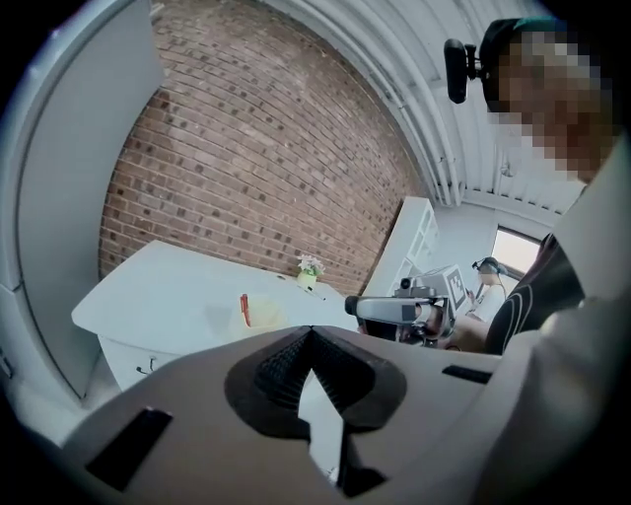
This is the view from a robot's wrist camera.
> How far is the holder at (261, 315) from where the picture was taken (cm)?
Approx. 34.6 cm.
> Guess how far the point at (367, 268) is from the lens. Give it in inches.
Approx. 61.9 in.
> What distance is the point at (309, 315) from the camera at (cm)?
Approx. 65.1 cm.
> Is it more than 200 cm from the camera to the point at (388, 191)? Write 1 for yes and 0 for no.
0
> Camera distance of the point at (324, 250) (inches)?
Approx. 45.8 in.
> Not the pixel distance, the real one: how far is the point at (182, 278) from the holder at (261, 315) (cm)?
Approx. 36.6 cm.
